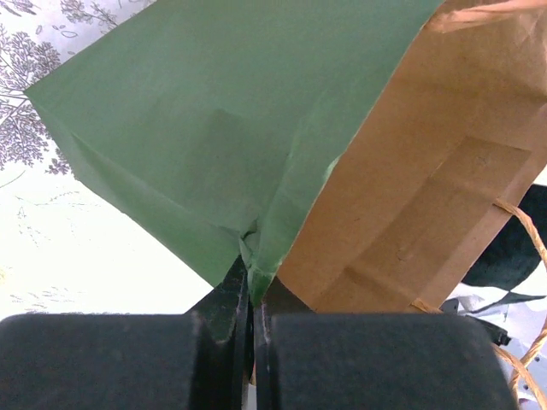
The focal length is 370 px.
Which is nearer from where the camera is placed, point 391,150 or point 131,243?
point 391,150

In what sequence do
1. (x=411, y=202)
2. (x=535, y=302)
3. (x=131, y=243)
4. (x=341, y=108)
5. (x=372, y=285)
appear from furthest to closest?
1. (x=535, y=302)
2. (x=131, y=243)
3. (x=411, y=202)
4. (x=372, y=285)
5. (x=341, y=108)

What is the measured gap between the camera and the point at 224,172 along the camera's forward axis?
12.8cm

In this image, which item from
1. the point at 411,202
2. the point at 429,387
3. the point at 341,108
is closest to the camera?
the point at 429,387

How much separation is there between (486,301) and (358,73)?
548 mm

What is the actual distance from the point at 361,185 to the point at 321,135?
135mm

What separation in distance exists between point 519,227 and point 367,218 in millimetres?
365

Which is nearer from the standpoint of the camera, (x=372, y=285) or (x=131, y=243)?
(x=372, y=285)

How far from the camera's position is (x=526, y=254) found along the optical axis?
0.481 m

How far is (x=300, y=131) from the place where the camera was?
0.114m

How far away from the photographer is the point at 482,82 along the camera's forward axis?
241 millimetres

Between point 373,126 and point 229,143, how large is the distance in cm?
15.5

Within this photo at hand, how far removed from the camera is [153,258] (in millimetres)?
351

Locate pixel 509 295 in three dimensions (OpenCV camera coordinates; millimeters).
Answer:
(335, 129, 528)

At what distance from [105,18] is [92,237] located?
0.186 meters

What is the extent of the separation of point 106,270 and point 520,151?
1.080 ft

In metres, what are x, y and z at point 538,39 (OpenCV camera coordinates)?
(0.147, -0.092, 0.209)

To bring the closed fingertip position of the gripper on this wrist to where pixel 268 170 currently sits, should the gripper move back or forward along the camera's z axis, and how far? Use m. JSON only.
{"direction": "back", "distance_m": 0.032}

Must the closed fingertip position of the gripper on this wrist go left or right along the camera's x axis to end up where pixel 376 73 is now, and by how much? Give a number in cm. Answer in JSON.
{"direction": "right", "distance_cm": 3.7}

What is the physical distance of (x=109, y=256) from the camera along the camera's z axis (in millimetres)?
328

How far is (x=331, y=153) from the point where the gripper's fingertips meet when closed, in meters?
0.062

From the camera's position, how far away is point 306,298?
204 mm

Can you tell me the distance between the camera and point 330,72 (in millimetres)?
117

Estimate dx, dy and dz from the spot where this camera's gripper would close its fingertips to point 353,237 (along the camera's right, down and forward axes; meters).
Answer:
(0.055, -0.001, 0.070)

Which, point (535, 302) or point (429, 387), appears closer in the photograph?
point (429, 387)

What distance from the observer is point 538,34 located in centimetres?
20.7

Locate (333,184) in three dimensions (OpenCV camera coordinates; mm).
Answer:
(39, -13, 240)
